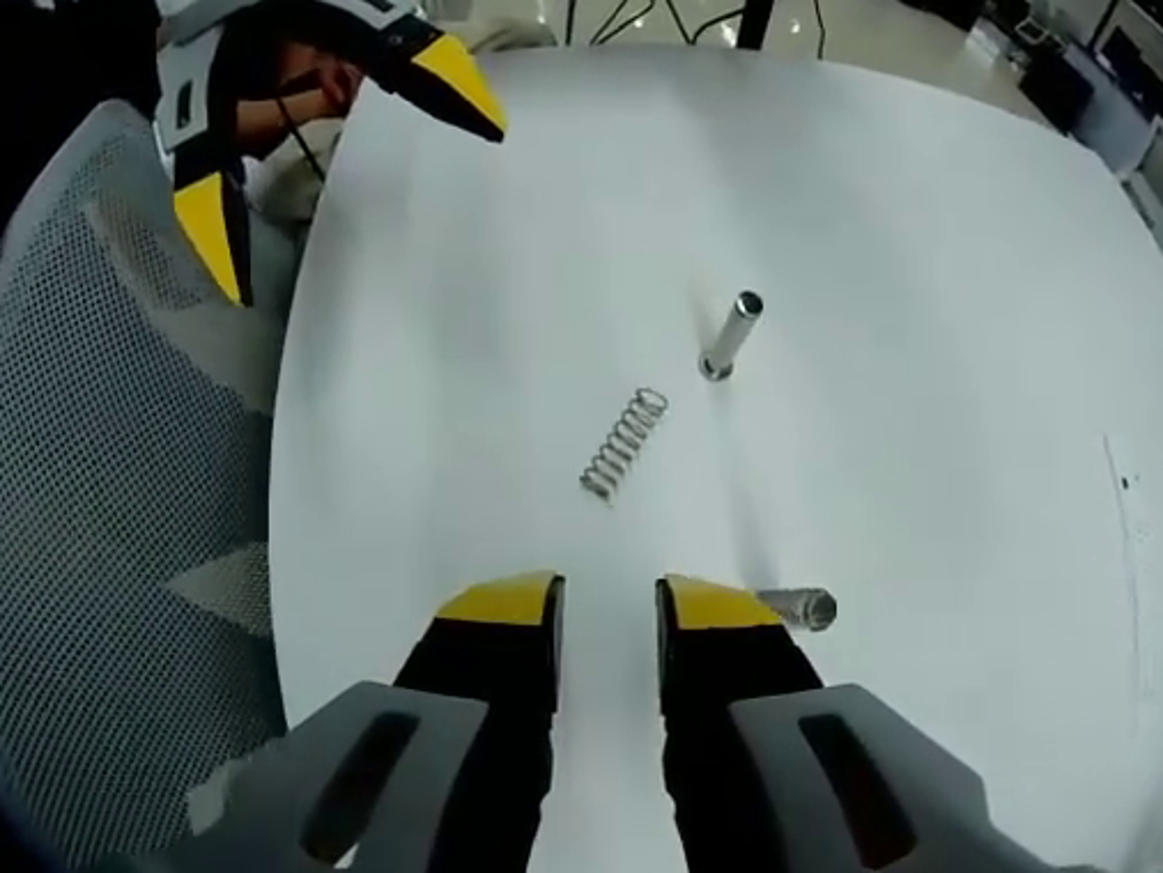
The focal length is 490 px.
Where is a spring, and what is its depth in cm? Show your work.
Location: (649, 405)
Edges: (593, 490), (656, 391)
Apparent size = √((656 − 593)² + (490 − 391)²) = 117 px
Real size ≈ 5.5 cm
Distance = focal length × real size ÷ apparent size = 490 × 5.5 ÷ 117 = 23.0 cm
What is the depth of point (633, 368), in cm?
23.7
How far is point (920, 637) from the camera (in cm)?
17.6
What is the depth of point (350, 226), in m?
0.28
